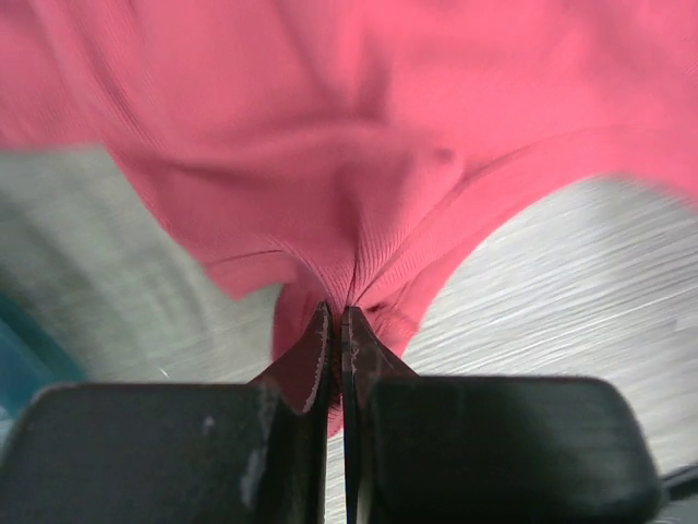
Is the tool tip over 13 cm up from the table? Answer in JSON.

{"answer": false}

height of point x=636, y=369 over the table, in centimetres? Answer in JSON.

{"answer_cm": 0.0}

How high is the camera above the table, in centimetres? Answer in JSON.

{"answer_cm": 20.3}

